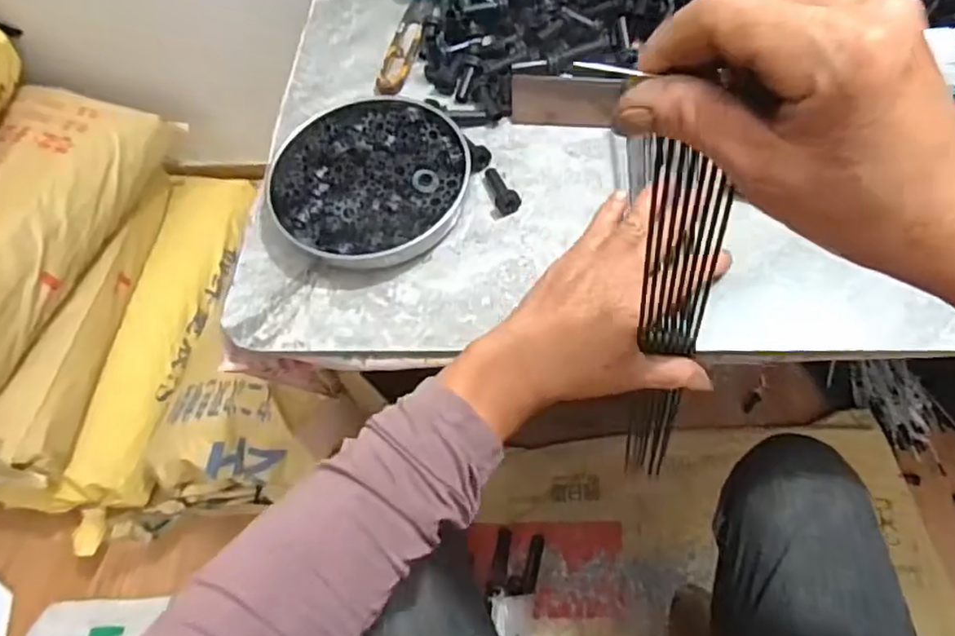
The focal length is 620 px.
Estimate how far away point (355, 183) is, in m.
0.427
